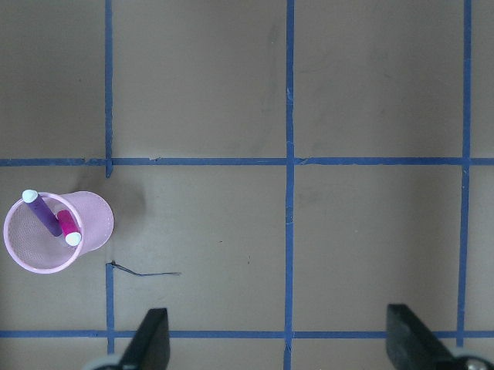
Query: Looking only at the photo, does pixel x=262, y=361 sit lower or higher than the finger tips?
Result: lower
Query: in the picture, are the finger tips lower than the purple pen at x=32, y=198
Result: yes
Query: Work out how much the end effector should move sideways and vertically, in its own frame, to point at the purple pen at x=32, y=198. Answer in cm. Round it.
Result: left by 23 cm; up by 2 cm
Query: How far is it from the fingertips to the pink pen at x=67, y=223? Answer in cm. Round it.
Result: 33 cm
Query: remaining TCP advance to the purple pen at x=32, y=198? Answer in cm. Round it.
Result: 20 cm
